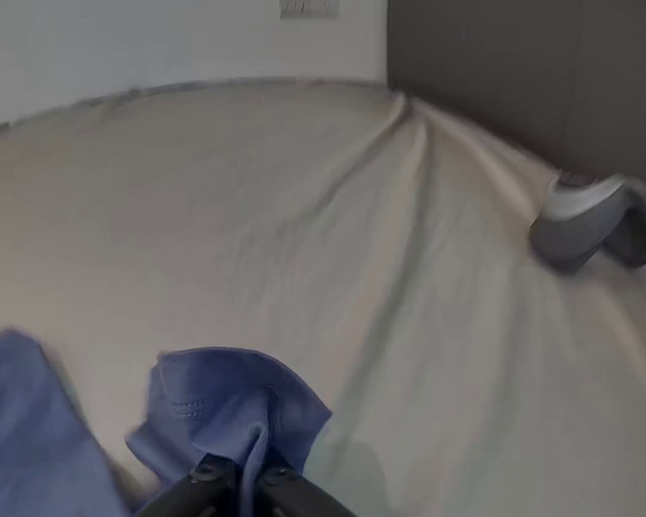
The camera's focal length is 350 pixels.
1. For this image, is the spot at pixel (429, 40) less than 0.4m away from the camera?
No.
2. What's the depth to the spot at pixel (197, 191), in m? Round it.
0.33m.
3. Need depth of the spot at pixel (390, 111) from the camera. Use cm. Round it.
67cm.
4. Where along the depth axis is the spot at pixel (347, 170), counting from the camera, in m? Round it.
0.39m.
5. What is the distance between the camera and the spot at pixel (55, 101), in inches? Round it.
32in.
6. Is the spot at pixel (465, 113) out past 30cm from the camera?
Yes.
